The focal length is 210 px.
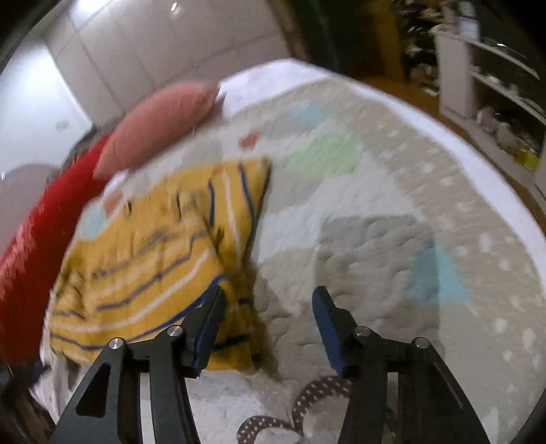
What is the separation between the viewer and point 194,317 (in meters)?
0.09

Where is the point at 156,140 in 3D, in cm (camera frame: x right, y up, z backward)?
(-29.8, 24.9, -45.3)

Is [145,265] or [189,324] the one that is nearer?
[189,324]

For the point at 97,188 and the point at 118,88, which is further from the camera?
the point at 118,88

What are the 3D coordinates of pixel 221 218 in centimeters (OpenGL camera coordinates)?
(-4.3, 1.6, -18.7)

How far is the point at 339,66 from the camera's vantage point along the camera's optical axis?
207.3 centimetres

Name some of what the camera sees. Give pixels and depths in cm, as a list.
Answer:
- yellow striped shirt (154, 260): 17.8 cm

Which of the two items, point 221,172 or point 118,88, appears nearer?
point 221,172

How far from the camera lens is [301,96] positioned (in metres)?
0.37

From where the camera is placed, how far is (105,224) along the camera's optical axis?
0.39 meters

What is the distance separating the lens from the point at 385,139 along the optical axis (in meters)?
0.21

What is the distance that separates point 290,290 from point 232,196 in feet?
0.36

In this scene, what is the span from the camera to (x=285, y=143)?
273 mm

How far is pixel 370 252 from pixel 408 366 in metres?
0.10

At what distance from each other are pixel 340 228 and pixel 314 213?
2.9 centimetres

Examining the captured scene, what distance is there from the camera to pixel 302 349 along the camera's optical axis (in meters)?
0.12

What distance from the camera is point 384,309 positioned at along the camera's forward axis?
0.12m

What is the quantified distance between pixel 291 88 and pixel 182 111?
27.0 centimetres
